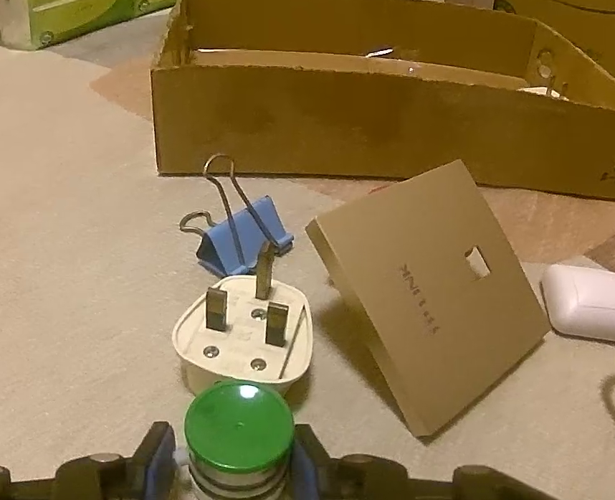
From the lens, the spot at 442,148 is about 295 mm away.
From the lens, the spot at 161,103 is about 260 mm away.
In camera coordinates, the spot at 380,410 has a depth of 188 mm.
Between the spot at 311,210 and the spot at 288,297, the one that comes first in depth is the spot at 288,297.
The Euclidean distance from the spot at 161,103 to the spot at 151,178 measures 46 mm.
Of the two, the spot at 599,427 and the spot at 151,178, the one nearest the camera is the spot at 599,427.
